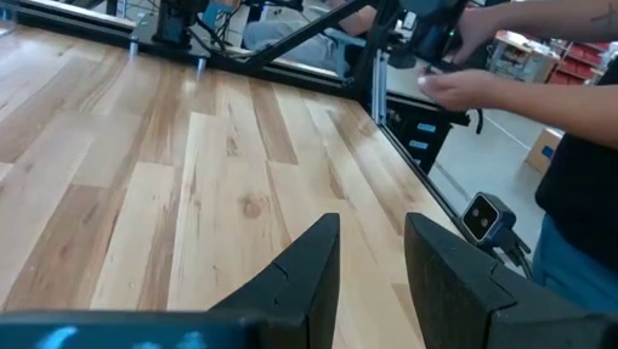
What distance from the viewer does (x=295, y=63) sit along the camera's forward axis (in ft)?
2.575

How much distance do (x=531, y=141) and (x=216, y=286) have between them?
455.5 centimetres

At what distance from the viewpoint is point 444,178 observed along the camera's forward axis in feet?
9.374

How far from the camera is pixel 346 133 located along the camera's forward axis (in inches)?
24.64

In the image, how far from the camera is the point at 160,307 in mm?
268

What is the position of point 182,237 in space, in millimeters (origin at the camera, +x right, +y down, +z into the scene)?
(-101, 51, 327)

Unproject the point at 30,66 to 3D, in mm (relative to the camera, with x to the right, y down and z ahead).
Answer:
(-344, -135, 511)

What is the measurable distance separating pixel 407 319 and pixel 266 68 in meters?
0.545

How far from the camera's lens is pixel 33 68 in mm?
510

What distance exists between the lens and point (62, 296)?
256 mm

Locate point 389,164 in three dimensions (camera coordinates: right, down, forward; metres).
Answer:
(0.118, -0.014, 0.568)

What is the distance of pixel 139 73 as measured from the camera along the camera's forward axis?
0.592m

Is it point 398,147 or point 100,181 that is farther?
point 398,147

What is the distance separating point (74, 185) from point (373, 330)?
10.71 inches

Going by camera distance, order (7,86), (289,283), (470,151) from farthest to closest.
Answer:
(470,151)
(7,86)
(289,283)

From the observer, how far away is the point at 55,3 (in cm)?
69.9

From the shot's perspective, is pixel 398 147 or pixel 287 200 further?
pixel 398 147

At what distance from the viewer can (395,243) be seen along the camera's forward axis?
1.315ft

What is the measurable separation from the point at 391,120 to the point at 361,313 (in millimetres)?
583

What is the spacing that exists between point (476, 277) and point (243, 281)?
0.258 m

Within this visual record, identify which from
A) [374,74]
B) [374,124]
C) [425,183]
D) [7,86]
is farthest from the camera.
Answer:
[374,74]

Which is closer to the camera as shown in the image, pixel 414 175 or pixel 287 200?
pixel 287 200

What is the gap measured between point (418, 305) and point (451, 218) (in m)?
0.417
